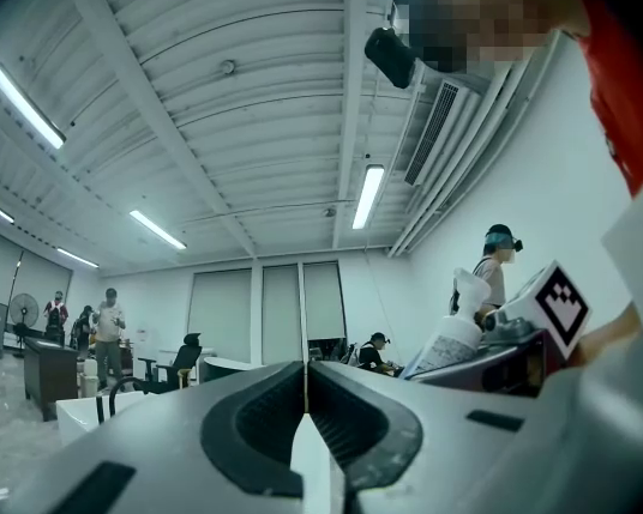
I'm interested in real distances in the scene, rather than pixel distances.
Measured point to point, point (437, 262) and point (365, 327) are 1.73 metres apart.
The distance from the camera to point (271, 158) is 1.89 metres.
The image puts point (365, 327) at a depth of 3.23 metres.
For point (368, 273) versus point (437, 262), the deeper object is point (368, 273).
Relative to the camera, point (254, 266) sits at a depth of 3.68 metres.
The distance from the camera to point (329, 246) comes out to 3.64 metres.
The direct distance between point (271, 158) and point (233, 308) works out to 2.93 metres.
